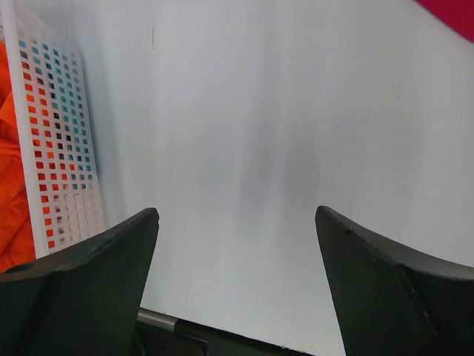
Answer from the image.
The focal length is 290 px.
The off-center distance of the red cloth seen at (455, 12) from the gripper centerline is 16 centimetres right.
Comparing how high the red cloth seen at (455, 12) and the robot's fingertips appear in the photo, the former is higher.
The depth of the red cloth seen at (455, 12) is 21 centimetres.
